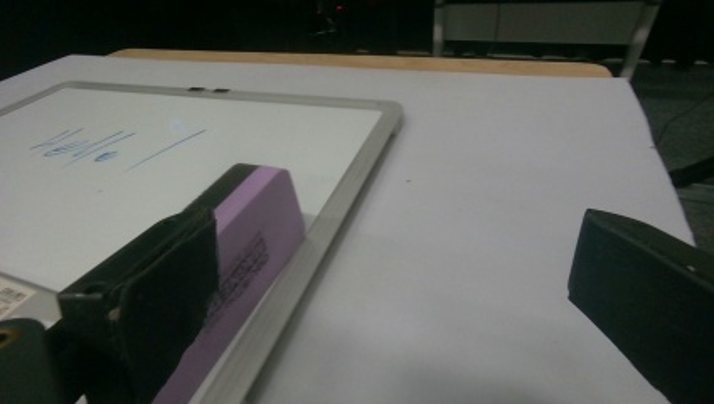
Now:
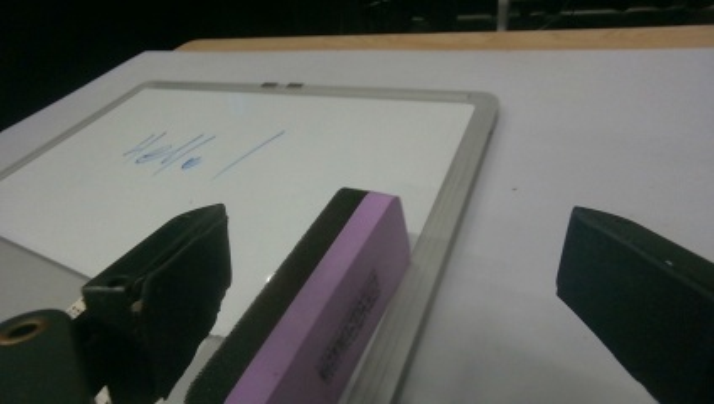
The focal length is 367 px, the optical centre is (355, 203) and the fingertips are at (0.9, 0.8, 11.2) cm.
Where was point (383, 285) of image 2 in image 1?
[272, 251]
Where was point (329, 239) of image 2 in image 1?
[217, 202]
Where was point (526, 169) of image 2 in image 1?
[421, 165]
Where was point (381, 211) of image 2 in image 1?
[268, 179]
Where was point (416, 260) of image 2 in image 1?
[311, 236]
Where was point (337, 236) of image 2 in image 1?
[224, 200]
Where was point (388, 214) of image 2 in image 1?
[275, 183]
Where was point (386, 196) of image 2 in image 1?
[275, 169]
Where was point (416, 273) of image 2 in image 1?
[309, 246]
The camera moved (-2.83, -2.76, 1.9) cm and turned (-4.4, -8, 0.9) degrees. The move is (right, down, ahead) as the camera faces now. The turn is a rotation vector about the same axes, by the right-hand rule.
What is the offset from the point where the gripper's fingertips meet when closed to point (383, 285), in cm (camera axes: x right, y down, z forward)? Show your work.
Same point in image 1: (272, 251)
Lens distortion: small
With the camera's turn undone = (272, 251) rotated by (4.4, 8, -0.9) degrees = (325, 223)
Shift in y = 223 − 285 = -62 px
Pixels from centre = 223 − 203 = 20 px
Depth = (focal length × move down − pixels from centre × move ahead) / shift = (367 × (-2.76) − 20 × 1.9) / (-62) = (-1012.92 − 38) / (-62) = -1050.92 / (-62) = 17.0 cm
Right of the camera = (x − centre x) × depth / focal length = (383 − 355) × 17.0 / 367 = 1.3 cm
Down from the camera = (y − centre y) × depth / focal length = (285 − 203) × 17.0 / 367 = 3.8 cm
From the fingertips = (right, down, depth) − fingertips = (1.3, 3.8, 17.0) − (0.9, 0.8, 11.2) = (0.4, 3.0, 5.8) cm
Between the fingers? no
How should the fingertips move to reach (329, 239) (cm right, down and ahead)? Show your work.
Same point in image 1: (217, 202)
Lens distortion: small
With the camera's turn undone = (217, 202) rotated by (4.4, 8, -0.9) degrees = (272, 176)
Shift in y = 176 − 239 = -63 px
Pixels from centre = 176 − 203 = -27 px
Depth = (focal length × move down − pixels from centre × move ahead) / shift = (367 × (-2.76) − (-27) × 1.9) / (-63) = (-1012.92 − (-51.3)) / (-63) = -961.62 / (-63) = 15.3 cm
Right of the camera = (x − centre x) × depth / focal length = (329 − 355) × 15.3 / 367 = -1.1 cm
Down from the camera = (y − centre y) × depth / focal length = (239 − 203) × 15.3 / 367 = 1.5 cm
From the fingertips = (right, down, depth) − fingertips = (-1.1, 1.5, 15.3) − (0.9, 0.8, 11.2) = (-2.0, 0.7, 4.1) cm
Between the fingers? no
